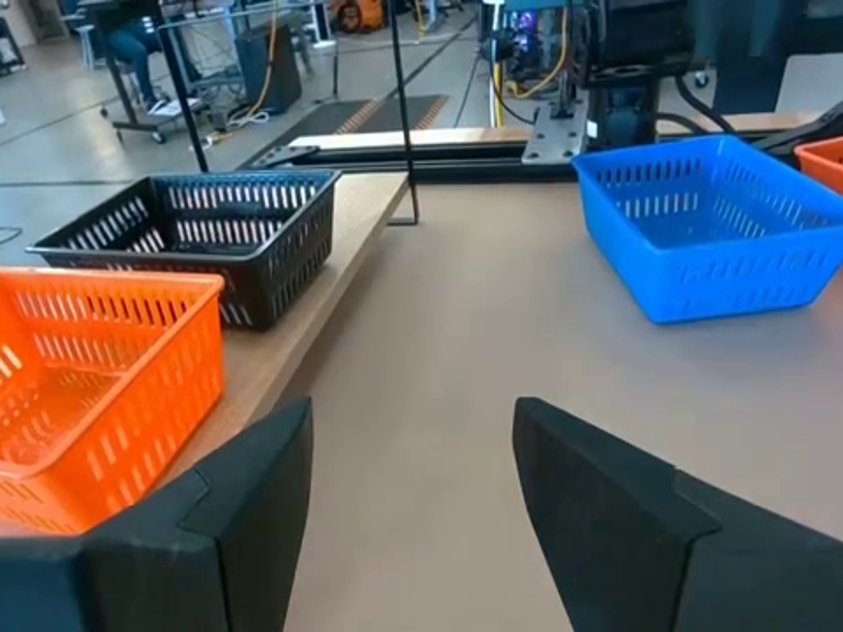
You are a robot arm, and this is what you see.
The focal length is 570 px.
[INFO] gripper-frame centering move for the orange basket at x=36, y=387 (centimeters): left 19, down 9
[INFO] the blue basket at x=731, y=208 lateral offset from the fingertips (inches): right 9
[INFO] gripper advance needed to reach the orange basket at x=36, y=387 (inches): 7
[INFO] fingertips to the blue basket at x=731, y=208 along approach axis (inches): 11
